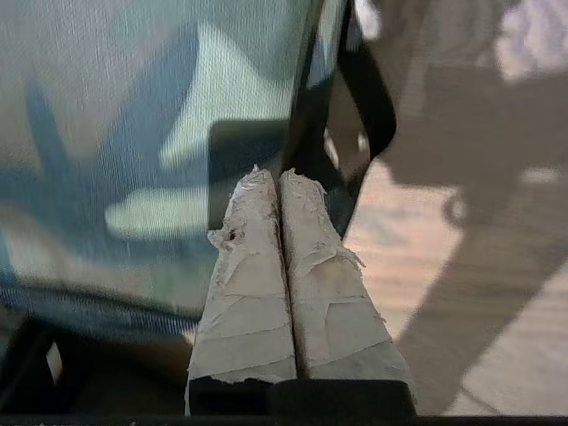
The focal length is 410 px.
depth at the surface at <470, 231>: 37.5 cm
the surface at <414, 128> depth estimate: 32.7 cm
larger camera distance the surface at <483, 115> or the surface at <469, 346>: The surface at <469, 346>
the black strap @ <373, 106> depth: 31.7 cm
the surface at <566, 358> depth estimate: 45.1 cm
